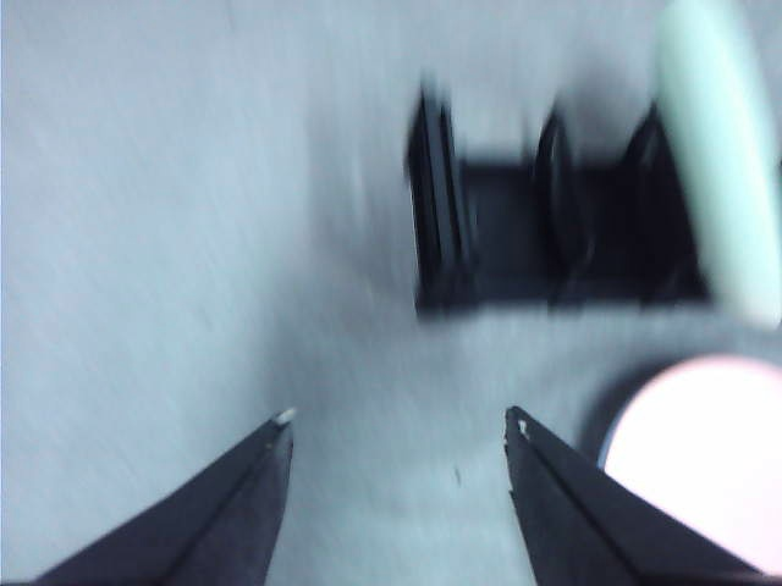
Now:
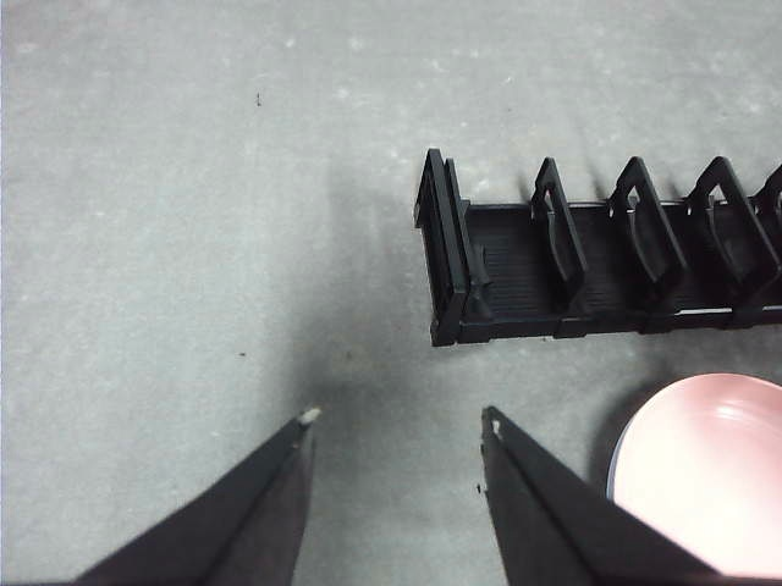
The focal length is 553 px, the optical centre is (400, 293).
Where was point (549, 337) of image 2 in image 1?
[542, 313]
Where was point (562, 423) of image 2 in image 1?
[552, 404]
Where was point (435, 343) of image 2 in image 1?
[420, 313]
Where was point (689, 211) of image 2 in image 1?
hidden
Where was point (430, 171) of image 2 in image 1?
[423, 121]
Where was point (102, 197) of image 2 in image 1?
[45, 129]
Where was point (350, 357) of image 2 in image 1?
[325, 326]
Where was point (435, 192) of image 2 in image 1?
[428, 146]
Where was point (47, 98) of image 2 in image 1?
out of view
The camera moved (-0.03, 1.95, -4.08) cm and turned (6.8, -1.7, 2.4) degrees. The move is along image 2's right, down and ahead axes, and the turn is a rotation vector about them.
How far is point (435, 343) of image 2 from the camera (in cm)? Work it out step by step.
Match in image 1: (420, 313)
Lens distortion: small
With the camera's turn undone = (420, 313) rotated by (-6.8, 1.7, -2.4) degrees = (439, 378)
Shift in y = 378 - 343 = 35 px
Pixels from centre = 378 - 293 = 85 px
Depth = (focal length * move down - pixels from centre * move ahead) / shift = (553 * 1.95 - 85 * (-4.08)) / 35 = (1078.35 - (-346.8)) / 35 = 1425.15 / 35 = 40.7 cm
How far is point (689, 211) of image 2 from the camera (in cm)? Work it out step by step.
Match in image 1: hidden, so can't triangulate
Depth by eye: about 47.4 cm
